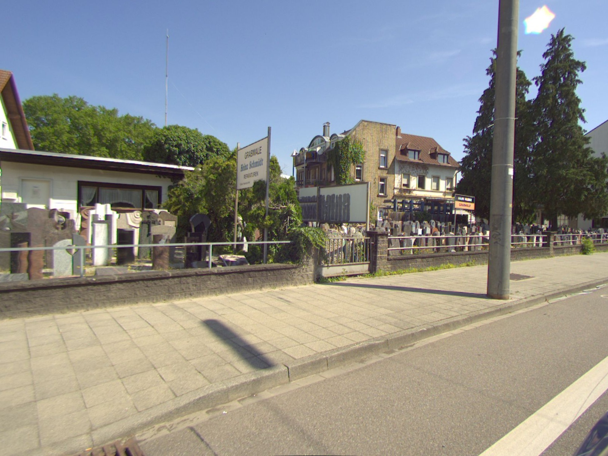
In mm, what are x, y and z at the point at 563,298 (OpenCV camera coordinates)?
(5368, 1391, 7634)

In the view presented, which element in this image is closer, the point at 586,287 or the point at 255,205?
the point at 255,205

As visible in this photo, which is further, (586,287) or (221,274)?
(586,287)

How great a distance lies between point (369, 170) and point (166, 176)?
31.5 metres

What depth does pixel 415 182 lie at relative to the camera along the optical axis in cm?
4727

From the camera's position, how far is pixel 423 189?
4501cm

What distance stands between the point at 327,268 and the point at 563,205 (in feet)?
85.5

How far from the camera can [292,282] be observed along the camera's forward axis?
7.47 metres

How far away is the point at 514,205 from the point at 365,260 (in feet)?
83.4

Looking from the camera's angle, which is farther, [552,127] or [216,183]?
[552,127]

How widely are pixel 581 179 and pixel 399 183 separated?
1983cm

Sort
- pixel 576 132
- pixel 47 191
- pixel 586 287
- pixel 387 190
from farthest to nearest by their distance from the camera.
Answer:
1. pixel 387 190
2. pixel 576 132
3. pixel 47 191
4. pixel 586 287

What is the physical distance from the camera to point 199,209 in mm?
10302

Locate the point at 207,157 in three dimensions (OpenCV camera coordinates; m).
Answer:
(-2.45, -1.74, 9.69)

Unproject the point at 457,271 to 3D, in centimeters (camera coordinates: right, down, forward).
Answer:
(407, 112, 985)

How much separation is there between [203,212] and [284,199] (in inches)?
96.4

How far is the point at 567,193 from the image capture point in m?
25.5

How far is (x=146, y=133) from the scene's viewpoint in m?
16.1

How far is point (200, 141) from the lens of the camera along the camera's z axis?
17095mm

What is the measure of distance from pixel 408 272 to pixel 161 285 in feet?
19.8

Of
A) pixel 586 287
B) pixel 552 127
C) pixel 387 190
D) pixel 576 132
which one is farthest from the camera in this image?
pixel 387 190

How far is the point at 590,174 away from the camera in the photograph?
83.7 ft

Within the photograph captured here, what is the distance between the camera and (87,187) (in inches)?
591
